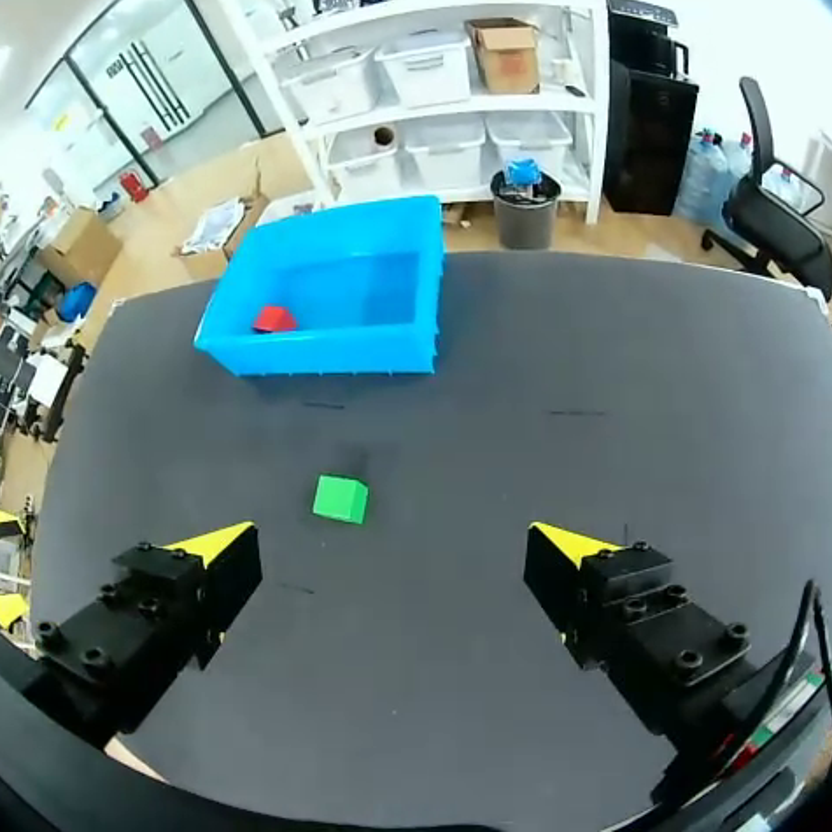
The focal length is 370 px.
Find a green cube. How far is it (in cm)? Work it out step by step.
Position in the image: (342, 498)
Edges: (315, 494), (367, 503)
Span in pixels = √((367 - 315)² + (503 - 494)²) = 53 px
True span ≈ 3.9 cm
Distance = focal length · true span / span in pixels = 370 · 3.9 / 53 = 27.2 cm
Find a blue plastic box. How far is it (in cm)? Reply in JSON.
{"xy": [352, 270], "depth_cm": 39.2}
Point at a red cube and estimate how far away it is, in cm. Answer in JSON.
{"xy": [275, 319], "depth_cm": 34.8}
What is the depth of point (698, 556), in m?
0.199
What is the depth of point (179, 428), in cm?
36.3
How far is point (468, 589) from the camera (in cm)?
23.7
